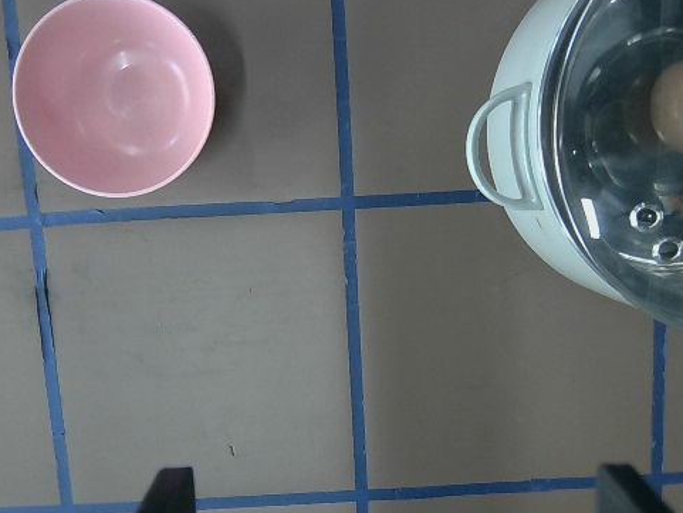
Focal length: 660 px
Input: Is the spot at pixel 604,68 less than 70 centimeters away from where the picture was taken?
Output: yes
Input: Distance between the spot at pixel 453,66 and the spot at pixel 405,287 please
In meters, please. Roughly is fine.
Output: Straight line: 0.17 meters.
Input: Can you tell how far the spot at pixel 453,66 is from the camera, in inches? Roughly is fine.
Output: The spot at pixel 453,66 sits about 19 inches away.
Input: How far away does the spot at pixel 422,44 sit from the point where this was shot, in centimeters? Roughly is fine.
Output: The camera is 48 centimeters from the spot at pixel 422,44.
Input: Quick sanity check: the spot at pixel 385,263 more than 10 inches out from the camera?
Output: yes
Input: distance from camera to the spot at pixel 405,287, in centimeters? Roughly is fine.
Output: 51 centimeters.
